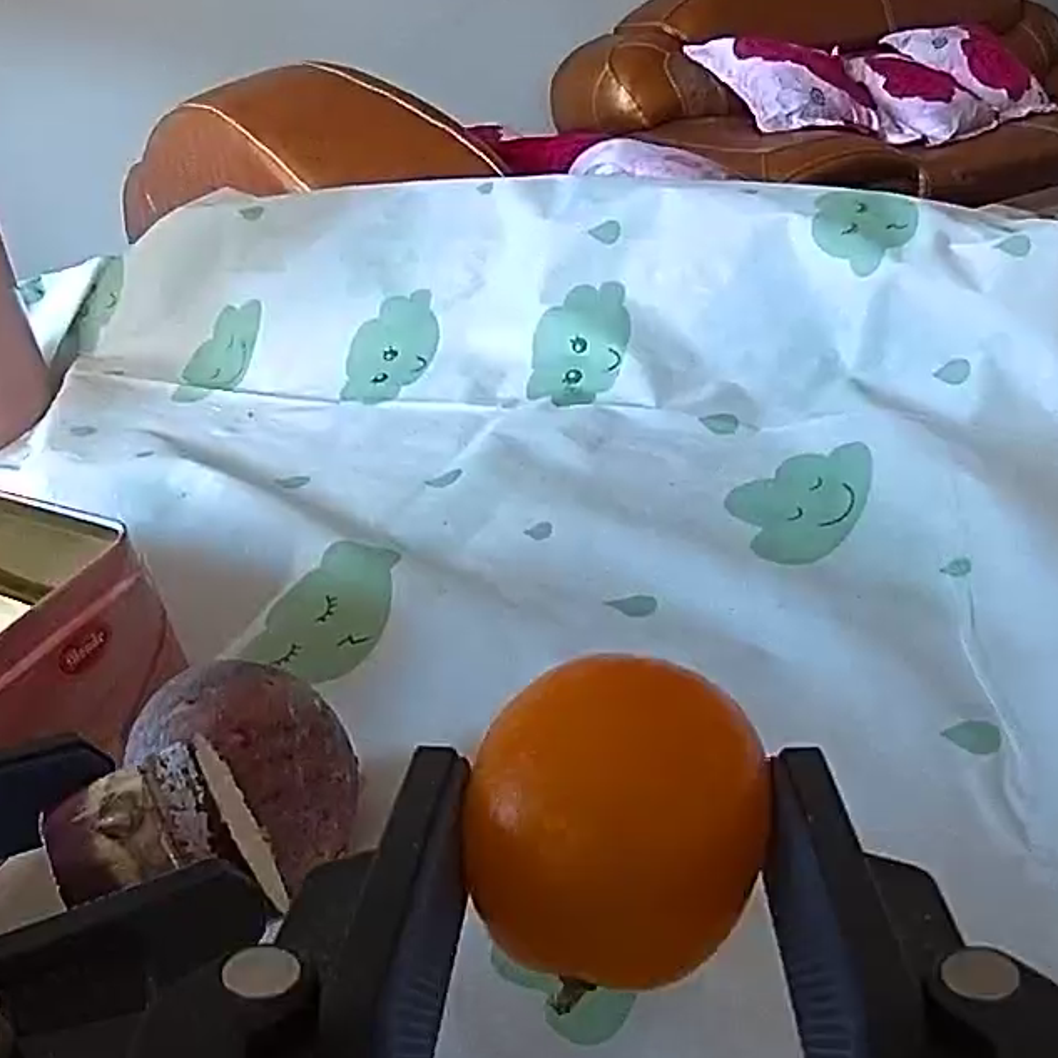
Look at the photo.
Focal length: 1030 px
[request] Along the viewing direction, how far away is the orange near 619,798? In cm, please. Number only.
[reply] 10.3
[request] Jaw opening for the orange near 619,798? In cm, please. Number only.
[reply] 3.3
